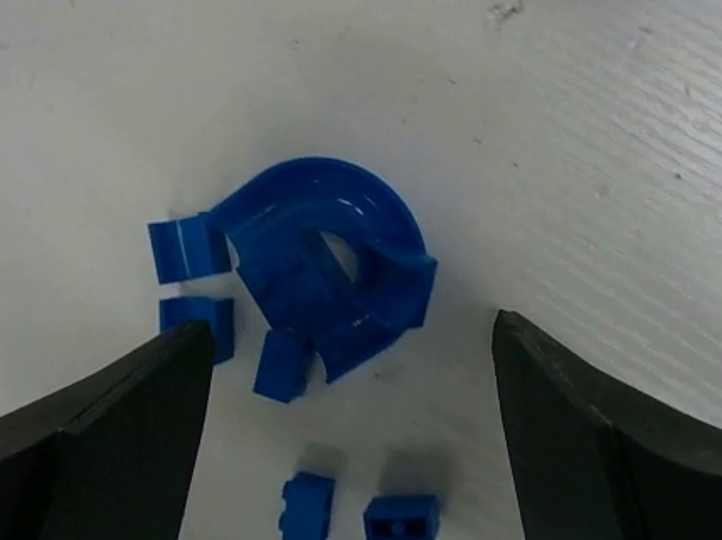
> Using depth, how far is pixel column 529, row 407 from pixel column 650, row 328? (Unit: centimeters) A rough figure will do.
5
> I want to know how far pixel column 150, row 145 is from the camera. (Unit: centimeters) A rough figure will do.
17
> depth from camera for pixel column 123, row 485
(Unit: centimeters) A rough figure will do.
10
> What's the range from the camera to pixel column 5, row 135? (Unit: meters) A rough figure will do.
0.18
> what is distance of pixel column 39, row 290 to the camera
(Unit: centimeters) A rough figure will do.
18
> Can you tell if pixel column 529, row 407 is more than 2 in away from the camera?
Yes.
